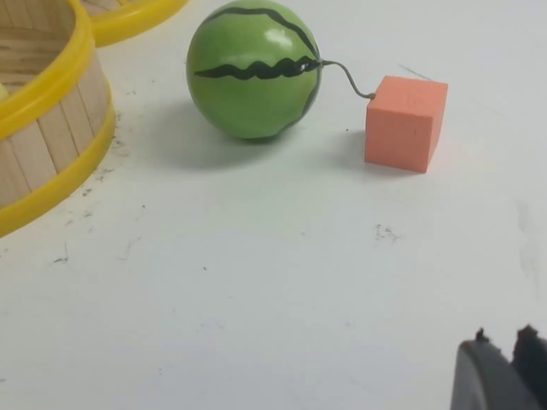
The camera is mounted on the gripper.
Need to know how much deeper pixel (x=347, y=204) is than pixel (x=136, y=397). Round it. Tell me briefly. -> Approximately 8 centimetres.
Need to know how much deeper pixel (x=353, y=2) is than pixel (x=61, y=83). Round it. Tell me briefly. -> Approximately 19 centimetres.
Need to know how much deeper pixel (x=466, y=101) is than pixel (x=75, y=235). Round it. Tell me briefly. -> Approximately 7 centimetres.
